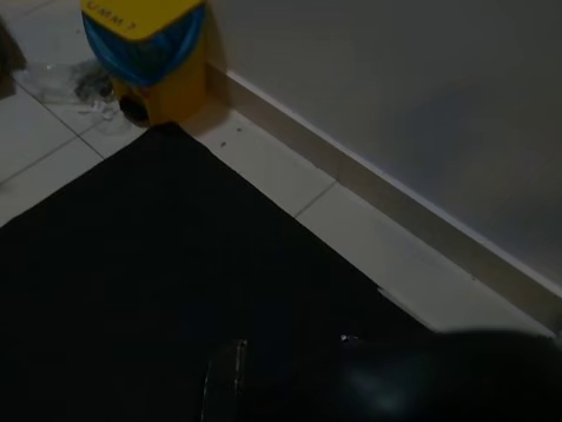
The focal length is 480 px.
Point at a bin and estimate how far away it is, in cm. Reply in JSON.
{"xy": [145, 54], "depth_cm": 95.8}
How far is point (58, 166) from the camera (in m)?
1.082
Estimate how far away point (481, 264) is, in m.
0.911
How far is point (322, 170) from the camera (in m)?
1.083
